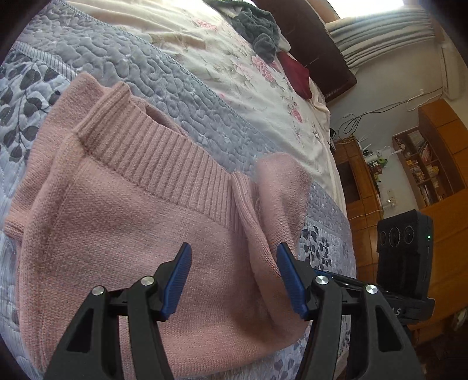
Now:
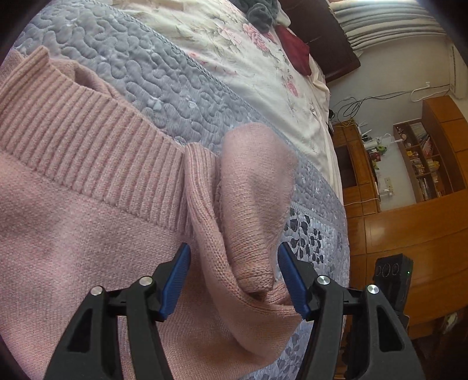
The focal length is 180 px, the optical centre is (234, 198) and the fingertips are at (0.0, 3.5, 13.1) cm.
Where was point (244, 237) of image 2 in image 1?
[280, 236]
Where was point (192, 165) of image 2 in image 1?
[239, 189]
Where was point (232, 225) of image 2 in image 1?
[272, 228]
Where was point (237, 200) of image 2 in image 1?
[273, 212]
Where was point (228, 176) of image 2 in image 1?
[266, 196]
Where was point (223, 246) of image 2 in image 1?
[267, 243]
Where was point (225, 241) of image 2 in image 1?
[267, 239]
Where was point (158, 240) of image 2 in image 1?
[226, 237]
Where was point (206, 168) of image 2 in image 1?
[248, 190]
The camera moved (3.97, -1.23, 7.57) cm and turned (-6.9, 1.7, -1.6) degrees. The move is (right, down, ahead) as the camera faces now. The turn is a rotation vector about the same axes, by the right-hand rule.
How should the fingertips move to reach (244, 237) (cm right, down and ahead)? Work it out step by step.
Same point in image 1: (280, 236)
Lens distortion: too large to triangulate
Estimated depth ≈ 11.8 cm
Right of the camera = (x - centre x) · depth / focal length = (244 - 234) · 11.8 / 180 = 0.7 cm
Down from the camera = (y - centre y) · depth / focal length = (237 - 198) · 11.8 / 180 = 2.6 cm
Offset = (right, down, depth) - fingertips = (0.7, 2.6, 11.8) - (0.0, 3.5, 13.1) = (0.7, -0.9, -1.3) cm
Would the fingertips close on that exact spot? maybe
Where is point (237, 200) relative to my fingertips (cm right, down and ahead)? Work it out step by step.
Same point in image 1: (273, 212)
Lens distortion: too large to triangulate
Estimated depth ≈ 12.8 cm
Right of the camera = (x - centre x) · depth / focal length = (237 - 234) · 12.8 / 180 = 0.2 cm
Down from the camera = (y - centre y) · depth / focal length = (200 - 198) · 12.8 / 180 = 0.1 cm
Offset = (right, down, depth) - fingertips = (0.2, 0.1, 12.8) - (0.0, 3.5, 13.1) = (0.2, -3.4, -0.3) cm
Would the fingertips close on that exact spot? no
